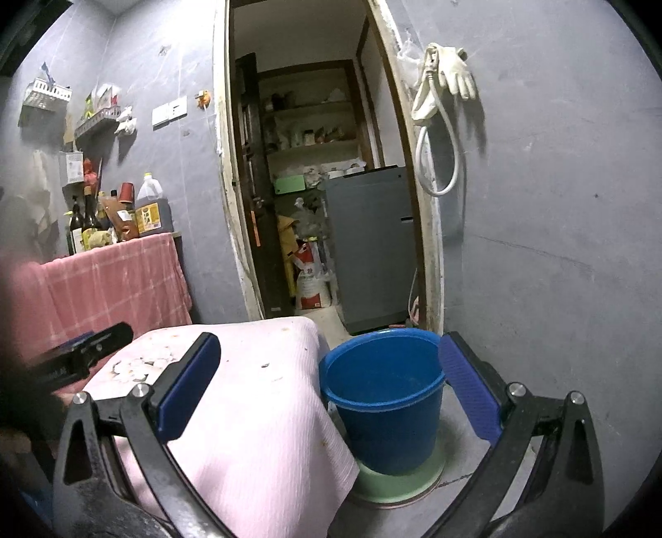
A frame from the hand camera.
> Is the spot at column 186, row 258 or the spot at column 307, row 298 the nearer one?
That's the spot at column 186, row 258.
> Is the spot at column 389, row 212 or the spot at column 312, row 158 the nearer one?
That's the spot at column 389, row 212.
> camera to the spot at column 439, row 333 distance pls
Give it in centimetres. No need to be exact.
98 cm or so.
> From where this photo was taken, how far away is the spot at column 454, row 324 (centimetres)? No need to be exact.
Around 97 cm.
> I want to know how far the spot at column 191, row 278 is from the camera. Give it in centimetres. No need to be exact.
The spot at column 191, row 278 sits about 90 cm away.
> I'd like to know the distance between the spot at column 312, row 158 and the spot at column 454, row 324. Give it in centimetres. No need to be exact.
Straight line: 173 cm.
